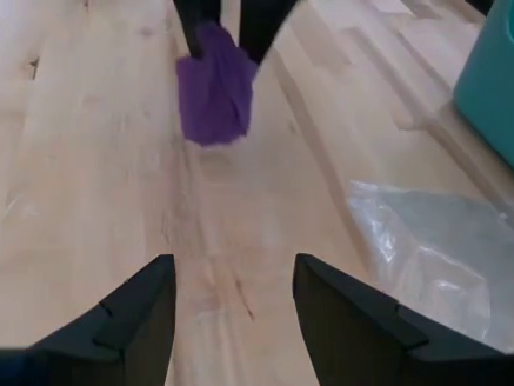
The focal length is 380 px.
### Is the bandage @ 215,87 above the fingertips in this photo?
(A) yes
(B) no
A

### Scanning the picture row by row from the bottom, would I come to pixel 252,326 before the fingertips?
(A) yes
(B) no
A

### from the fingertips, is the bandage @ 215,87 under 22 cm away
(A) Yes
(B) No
A

